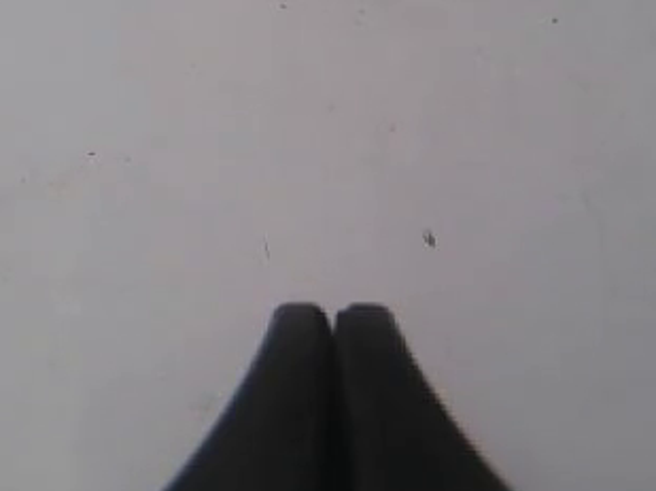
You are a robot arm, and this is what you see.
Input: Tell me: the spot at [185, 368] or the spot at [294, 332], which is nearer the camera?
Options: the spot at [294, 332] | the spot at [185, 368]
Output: the spot at [294, 332]
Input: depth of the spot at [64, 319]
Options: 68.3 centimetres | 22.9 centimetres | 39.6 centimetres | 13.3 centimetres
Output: 22.9 centimetres
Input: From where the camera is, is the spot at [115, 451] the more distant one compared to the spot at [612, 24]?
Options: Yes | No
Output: No
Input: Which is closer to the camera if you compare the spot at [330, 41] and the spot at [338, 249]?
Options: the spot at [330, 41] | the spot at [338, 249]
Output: the spot at [338, 249]
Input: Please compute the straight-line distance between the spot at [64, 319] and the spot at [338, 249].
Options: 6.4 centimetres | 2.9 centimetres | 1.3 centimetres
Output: 6.4 centimetres
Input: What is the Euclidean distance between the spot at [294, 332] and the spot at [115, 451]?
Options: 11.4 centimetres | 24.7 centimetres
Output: 11.4 centimetres
